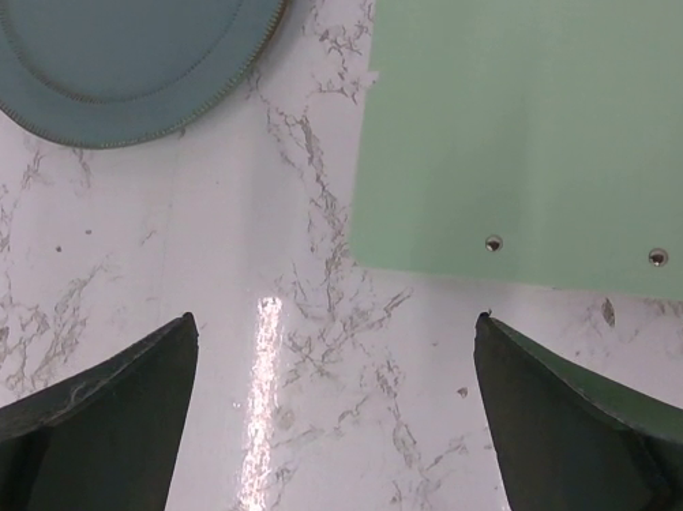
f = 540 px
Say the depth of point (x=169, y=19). 0.299 m
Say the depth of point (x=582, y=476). 0.084 m
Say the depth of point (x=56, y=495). 0.076 m
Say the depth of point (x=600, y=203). 0.248 m
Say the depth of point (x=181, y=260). 0.304 m
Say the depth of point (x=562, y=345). 0.261 m
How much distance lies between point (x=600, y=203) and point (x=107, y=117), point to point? 0.263 m
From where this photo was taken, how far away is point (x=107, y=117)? 0.298 m
